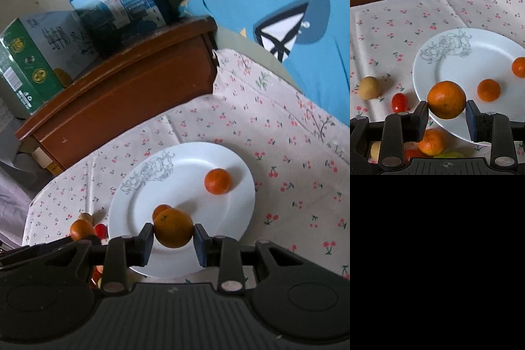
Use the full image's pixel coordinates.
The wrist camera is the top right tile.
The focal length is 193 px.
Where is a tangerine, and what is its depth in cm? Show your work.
Location: (446, 99)
Opposite edges: (433, 86), (460, 113)
Apparent size = √((460 − 433)² + (113 − 86)²) = 38 px
Real size ≈ 2.9 cm
Distance = focal length × real size ÷ apparent size = 193 × 2.9 ÷ 38 = 14.7 cm
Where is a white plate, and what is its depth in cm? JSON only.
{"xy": [481, 45], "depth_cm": 31.6}
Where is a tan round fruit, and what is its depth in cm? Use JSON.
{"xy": [368, 88], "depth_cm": 21.0}
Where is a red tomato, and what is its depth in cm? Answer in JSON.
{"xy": [399, 102], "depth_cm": 21.3}
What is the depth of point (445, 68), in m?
0.271
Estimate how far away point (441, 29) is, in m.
0.335
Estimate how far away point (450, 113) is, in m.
0.140
